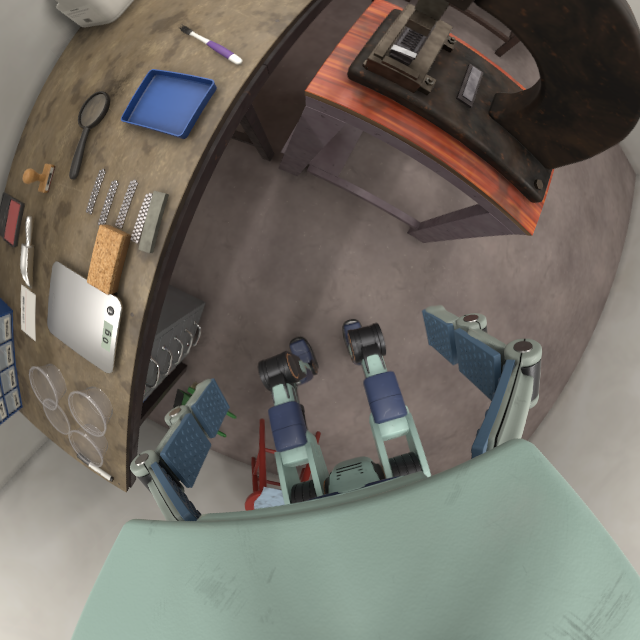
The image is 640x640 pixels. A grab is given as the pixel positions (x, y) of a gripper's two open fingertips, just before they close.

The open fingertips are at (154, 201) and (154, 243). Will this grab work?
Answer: No

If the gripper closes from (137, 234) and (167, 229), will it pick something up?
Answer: Yes

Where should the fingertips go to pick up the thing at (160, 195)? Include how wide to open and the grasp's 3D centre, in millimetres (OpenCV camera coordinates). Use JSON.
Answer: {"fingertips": [[143, 219], [165, 225]], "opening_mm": 47, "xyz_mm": [-270, -159, 372]}

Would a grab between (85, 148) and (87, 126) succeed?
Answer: No

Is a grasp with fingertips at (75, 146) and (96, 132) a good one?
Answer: Yes

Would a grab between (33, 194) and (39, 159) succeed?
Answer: Yes

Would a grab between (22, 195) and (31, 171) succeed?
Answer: No

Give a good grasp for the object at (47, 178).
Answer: [[35, 165], [36, 187]]

